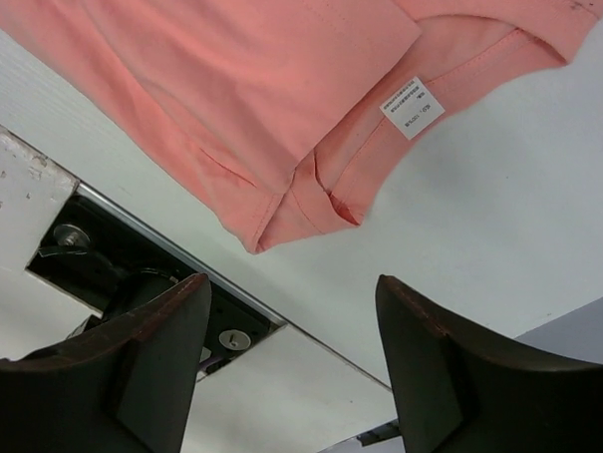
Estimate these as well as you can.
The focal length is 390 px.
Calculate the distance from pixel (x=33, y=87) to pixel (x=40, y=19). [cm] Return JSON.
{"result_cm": 4.3}

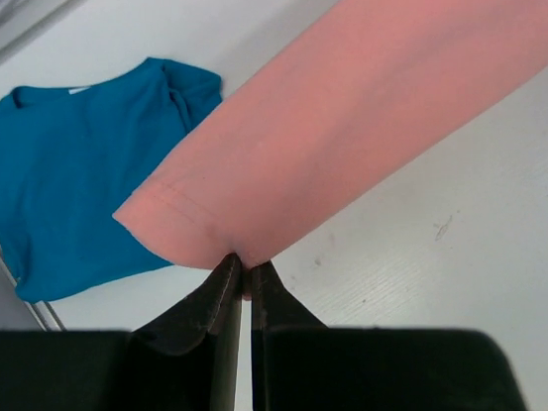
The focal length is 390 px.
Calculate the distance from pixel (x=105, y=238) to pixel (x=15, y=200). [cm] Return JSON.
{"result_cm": 11.6}

